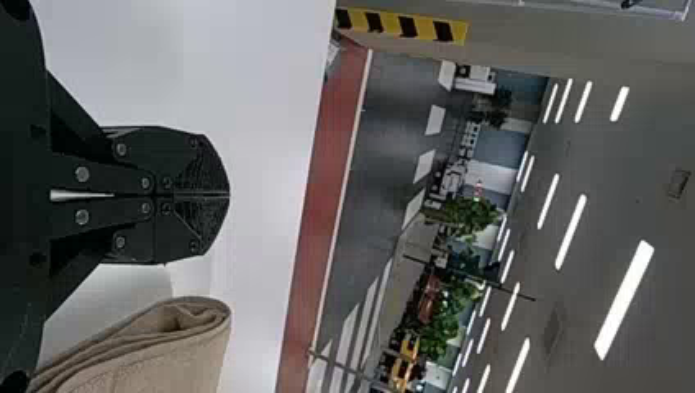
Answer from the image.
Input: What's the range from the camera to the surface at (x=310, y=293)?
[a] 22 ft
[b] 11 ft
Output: b
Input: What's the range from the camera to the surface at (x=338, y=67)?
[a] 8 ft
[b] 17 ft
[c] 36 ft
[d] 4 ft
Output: a
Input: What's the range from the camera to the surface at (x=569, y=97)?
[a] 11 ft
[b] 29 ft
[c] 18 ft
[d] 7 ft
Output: b
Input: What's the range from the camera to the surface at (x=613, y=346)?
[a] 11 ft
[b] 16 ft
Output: a
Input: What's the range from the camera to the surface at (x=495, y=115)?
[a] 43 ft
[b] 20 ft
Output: a
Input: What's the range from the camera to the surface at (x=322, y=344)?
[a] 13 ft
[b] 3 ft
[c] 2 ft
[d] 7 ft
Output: a
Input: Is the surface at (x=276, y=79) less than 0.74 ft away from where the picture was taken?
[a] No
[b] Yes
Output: a
